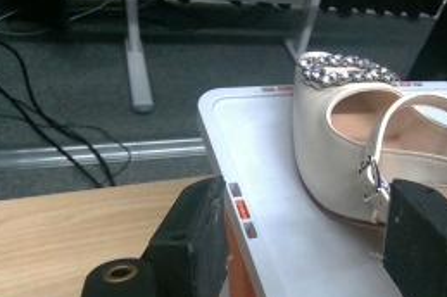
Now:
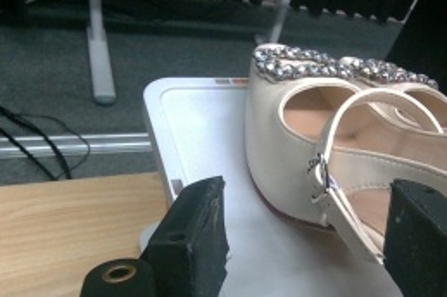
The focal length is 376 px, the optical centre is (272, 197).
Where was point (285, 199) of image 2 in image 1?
[335, 199]
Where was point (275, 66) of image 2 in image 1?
[320, 74]
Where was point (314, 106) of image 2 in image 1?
[359, 109]
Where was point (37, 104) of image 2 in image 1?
[81, 115]
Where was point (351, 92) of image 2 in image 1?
[395, 95]
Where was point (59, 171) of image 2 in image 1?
[103, 178]
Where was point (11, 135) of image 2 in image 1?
[59, 145]
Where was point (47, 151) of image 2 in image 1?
[92, 159]
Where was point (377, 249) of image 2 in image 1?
hidden
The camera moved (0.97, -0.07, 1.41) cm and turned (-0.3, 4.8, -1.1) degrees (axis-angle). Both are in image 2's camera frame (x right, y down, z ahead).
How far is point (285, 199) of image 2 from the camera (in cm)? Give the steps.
Same point in image 1: (335, 199)
Lens distortion: small
With the camera's turn undone = (335, 199) rotated by (0.3, -4.8, 1.1) degrees = (303, 198)
Shift in x = 303 - 285 = 18 px
Pixels from centre = 303 - 272 = 31 px
Depth = (focal length · move right - pixels from centre · move ahead) / shift = (376 · 0.97 - 31 · 1.41) / 18 = (364.72 - 43.71) / 18 = 321.01 / 18 = 17.8 cm
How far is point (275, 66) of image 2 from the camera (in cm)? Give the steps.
Same point in image 1: (320, 74)
Lens distortion: small
With the camera's turn undone = (320, 74) rotated by (0.3, -4.8, 1.1) degrees = (291, 73)
Shift in x = 291 - 275 = 16 px
Pixels from centre = 291 - 272 = 19 px
Depth = (focal length · move right - pixels from centre · move ahead) / shift = (376 · 0.97 - 19 · 1.41) / 16 = (364.72 - 26.79) / 16 = 337.93 / 16 = 21.1 cm
